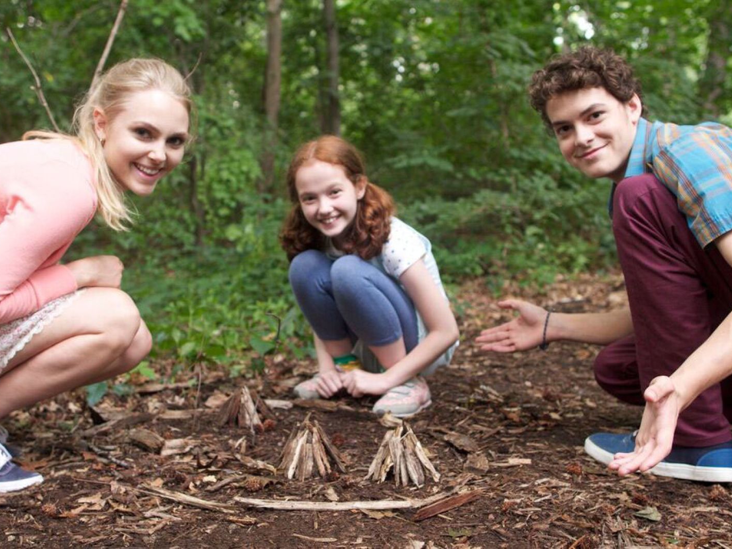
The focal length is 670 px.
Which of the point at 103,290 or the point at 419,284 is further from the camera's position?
the point at 419,284

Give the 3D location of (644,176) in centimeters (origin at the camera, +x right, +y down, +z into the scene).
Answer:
(83, -29, 202)

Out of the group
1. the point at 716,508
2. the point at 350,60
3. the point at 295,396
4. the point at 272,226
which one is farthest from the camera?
the point at 350,60

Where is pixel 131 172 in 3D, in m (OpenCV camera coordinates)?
(-0.77, -0.33, 2.18)

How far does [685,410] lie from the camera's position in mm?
2006

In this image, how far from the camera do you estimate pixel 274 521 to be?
6.03ft

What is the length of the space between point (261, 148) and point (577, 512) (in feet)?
15.9

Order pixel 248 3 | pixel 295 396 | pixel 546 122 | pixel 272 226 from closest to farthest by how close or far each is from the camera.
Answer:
pixel 546 122 < pixel 295 396 < pixel 272 226 < pixel 248 3

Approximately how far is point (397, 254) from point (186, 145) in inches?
35.4

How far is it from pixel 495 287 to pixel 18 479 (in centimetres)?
389

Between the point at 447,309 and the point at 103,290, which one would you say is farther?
the point at 447,309

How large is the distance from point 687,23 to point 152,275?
6185 mm

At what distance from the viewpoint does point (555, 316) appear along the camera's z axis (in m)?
2.61

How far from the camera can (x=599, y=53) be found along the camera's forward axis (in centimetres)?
220

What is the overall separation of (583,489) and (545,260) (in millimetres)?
4077

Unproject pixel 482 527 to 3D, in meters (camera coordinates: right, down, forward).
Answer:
(0.31, 0.67, 1.78)

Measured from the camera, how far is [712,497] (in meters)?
1.95

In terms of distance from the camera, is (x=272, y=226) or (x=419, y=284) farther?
(x=272, y=226)

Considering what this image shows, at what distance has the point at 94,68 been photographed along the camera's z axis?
5808 millimetres

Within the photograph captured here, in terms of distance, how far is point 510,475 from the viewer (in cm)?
211

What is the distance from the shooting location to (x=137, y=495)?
2.04 metres

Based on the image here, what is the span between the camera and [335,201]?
2.66 meters

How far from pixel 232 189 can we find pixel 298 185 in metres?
3.22
